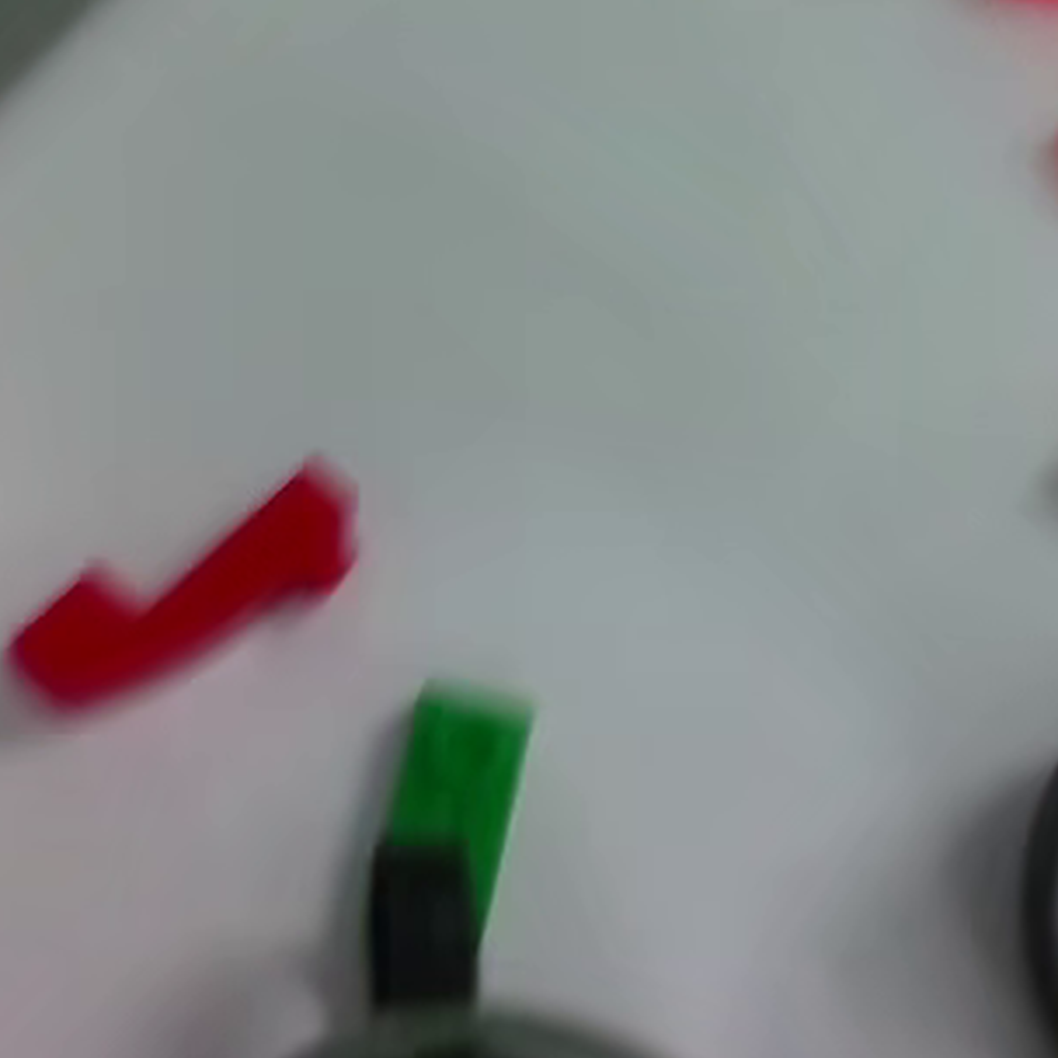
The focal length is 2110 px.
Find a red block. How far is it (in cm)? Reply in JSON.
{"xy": [189, 589], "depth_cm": 28.3}
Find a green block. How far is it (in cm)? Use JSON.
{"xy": [461, 767], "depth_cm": 28.3}
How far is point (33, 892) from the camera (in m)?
0.28
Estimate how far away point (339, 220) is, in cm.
33.3
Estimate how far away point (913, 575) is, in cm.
31.3
